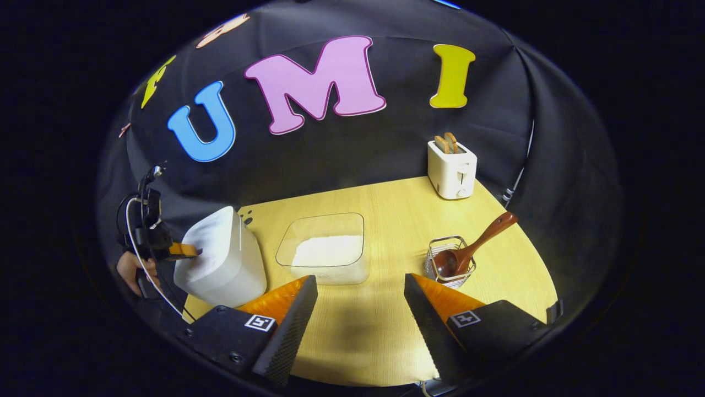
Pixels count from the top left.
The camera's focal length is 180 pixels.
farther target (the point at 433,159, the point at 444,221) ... The point at 433,159.
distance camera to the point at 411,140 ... 57.2 cm.
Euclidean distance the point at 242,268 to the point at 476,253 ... 53.2 cm.
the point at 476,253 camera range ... 34.0 cm.
